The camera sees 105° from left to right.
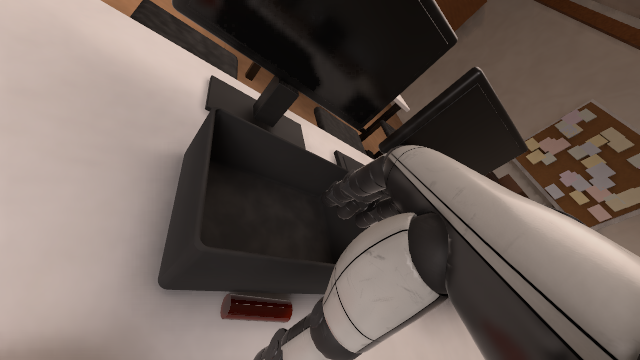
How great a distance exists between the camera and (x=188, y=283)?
0.275 meters

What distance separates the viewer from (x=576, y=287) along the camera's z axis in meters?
0.058

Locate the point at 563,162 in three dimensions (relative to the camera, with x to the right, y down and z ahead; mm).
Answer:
(3555, -255, 3614)

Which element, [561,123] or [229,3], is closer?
[229,3]

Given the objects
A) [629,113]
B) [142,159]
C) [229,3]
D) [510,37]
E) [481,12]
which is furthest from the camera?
[481,12]

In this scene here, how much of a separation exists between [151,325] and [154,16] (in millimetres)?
1226

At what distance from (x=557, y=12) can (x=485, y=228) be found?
684.4 cm

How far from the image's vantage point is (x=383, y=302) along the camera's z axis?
0.323ft

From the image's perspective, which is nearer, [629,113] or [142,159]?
[142,159]

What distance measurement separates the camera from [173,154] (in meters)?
0.390

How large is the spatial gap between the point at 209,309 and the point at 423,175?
302 mm

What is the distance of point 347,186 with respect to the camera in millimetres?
221

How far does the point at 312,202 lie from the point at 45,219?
0.397 metres

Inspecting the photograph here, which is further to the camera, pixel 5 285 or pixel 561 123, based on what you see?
pixel 561 123

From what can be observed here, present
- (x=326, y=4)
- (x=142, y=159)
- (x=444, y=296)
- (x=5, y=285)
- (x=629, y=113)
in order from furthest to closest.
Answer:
(x=629, y=113) → (x=326, y=4) → (x=142, y=159) → (x=5, y=285) → (x=444, y=296)

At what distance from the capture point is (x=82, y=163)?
29.8 cm

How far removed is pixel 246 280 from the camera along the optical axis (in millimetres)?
301

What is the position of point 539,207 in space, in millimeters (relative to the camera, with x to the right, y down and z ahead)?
(72, 9, 81)

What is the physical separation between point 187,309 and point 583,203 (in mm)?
4759

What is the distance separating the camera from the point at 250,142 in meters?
0.411

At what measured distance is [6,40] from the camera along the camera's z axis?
32.1 centimetres

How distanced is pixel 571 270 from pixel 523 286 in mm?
11

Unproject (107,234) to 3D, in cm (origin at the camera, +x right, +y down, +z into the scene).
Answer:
(-23.6, 6.0, 27.5)
